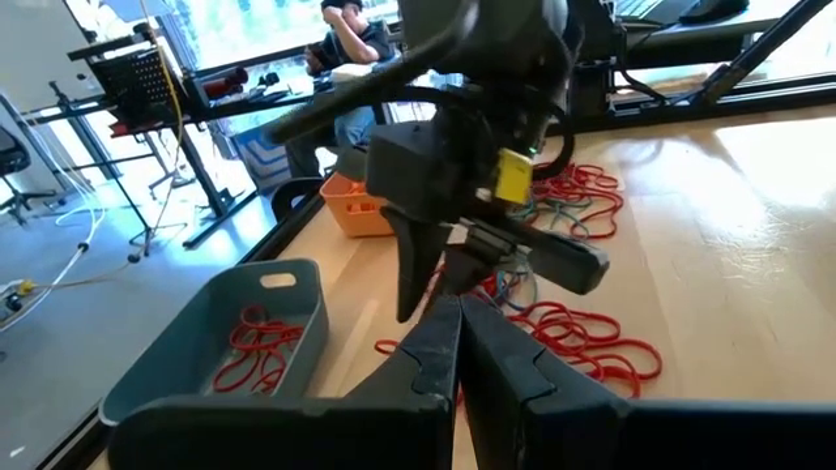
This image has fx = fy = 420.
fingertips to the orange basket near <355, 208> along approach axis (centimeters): 35
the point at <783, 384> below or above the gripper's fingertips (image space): below
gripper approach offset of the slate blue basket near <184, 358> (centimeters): 17
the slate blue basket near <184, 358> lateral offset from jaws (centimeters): 19 left
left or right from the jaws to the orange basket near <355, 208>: left
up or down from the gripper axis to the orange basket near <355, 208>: down
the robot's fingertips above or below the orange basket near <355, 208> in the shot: below
